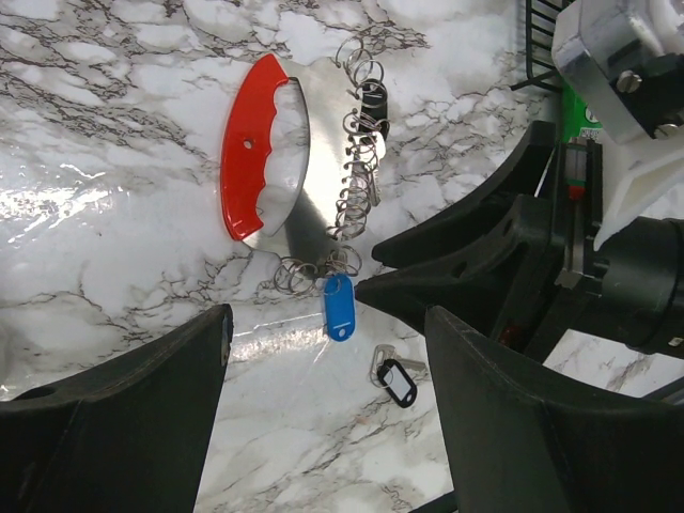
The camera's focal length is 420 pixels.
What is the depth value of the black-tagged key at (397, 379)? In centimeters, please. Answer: around 32.4 cm
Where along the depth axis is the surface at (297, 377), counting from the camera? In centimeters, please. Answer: around 28.7 cm
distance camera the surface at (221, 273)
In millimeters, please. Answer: around 257 mm
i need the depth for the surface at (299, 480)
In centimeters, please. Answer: around 29.1 cm
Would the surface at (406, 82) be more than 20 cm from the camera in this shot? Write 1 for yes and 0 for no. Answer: 1
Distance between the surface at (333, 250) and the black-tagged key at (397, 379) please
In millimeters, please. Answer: around 115 mm
